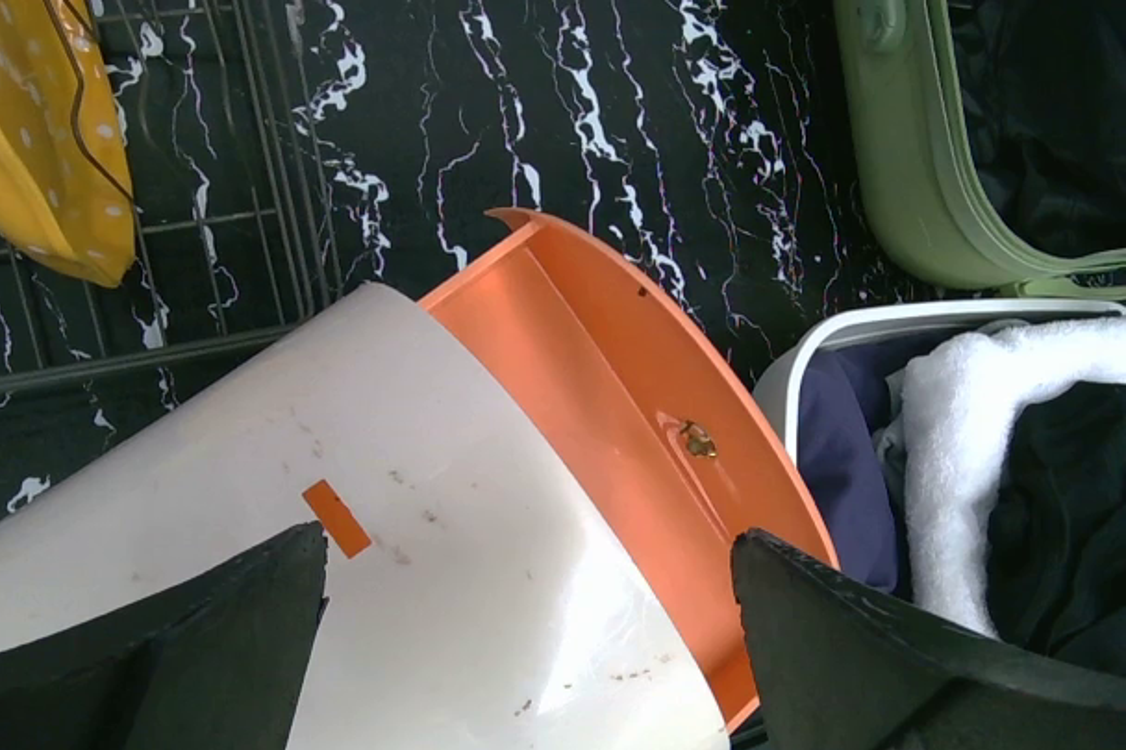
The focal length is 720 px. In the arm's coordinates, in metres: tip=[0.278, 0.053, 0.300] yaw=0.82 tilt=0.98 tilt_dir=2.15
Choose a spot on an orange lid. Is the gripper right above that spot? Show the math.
Orange lid: at (593, 393)
Where the gripper would land: (477, 535)
Gap right in the picture ~ 0.063 m
Gap up in the picture ~ 0.051 m
Picture right, in the arm's axes = (cos(yaw), sin(yaw)) = (cos(0.82), sin(0.82)) = (0.682, 0.731)
Picture up, in the arm's axes = (-sin(yaw), cos(yaw)) = (-0.731, 0.682)
Move = gap right * picture right + gap up * picture up = 0.063 * (0.682, 0.731) + 0.051 * (-0.731, 0.682) = (0.006, 0.081) m
Target = tip + move = (0.278, 0.053) + (0.006, 0.081) = (0.284, 0.134) m
Length of the move = sqrt(0.006**2 + 0.081**2) = 0.081 m
Lined up (within 0.02 m)? 0.081 >= 0.02, so no
